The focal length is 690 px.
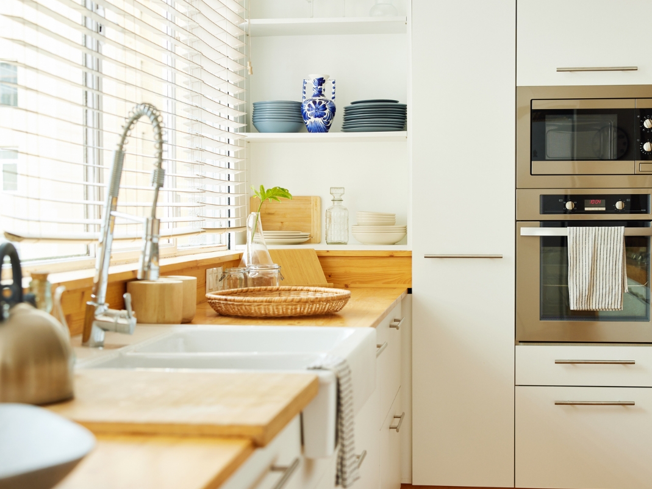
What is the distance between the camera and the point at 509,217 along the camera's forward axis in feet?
8.32

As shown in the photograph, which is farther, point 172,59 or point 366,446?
point 172,59

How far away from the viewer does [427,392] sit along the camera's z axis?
2.61 meters

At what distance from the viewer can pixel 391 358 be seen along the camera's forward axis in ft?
7.53

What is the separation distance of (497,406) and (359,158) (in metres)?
1.25

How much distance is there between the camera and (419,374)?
2608 millimetres

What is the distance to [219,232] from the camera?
2.45 m

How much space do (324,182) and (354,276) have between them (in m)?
0.57

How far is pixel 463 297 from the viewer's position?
258 cm

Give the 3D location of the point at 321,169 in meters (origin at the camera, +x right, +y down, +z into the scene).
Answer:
(-0.02, -0.34, 3.14)

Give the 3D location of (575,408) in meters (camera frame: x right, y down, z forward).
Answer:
(0.93, 0.61, 2.52)

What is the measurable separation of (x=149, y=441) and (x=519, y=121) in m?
2.05

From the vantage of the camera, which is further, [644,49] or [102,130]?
[644,49]

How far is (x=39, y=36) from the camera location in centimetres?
186

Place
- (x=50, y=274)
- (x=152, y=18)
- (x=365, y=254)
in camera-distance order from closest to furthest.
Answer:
1. (x=50, y=274)
2. (x=152, y=18)
3. (x=365, y=254)

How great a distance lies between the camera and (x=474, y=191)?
2.55m

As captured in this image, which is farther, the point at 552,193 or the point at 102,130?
the point at 552,193

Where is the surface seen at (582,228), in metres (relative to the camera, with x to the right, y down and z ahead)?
(0.94, -0.06, 2.47)

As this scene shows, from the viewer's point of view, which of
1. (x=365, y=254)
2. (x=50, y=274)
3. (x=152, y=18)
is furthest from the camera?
(x=365, y=254)

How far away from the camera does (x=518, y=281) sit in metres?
2.54

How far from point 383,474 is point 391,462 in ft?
0.71

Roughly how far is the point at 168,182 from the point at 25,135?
0.78 meters

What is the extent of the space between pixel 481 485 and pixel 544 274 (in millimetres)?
843
